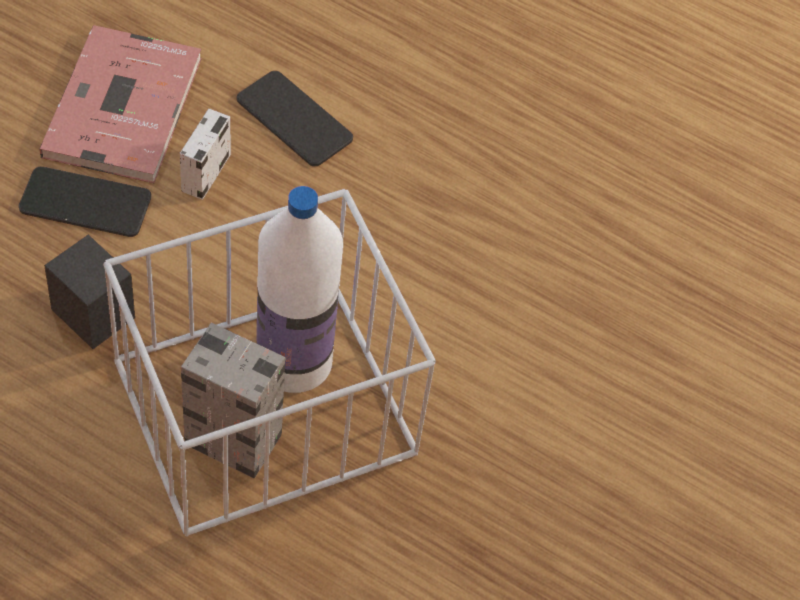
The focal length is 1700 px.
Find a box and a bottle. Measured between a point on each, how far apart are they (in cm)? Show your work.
Box: pixel (232, 396), depth ≈ 174.9 cm
Bottle: pixel (299, 289), depth ≈ 176.4 cm
Gap across the image ≈ 12.9 cm
Depth gap = 176.4 - 174.9 = 1.5 cm
Total distance = √(gap across the image² + depth gap²) = √(12.9² + 1.5²) = 13.0 cm
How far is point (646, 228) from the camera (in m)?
2.110
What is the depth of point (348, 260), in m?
2.047
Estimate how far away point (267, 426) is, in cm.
170.3
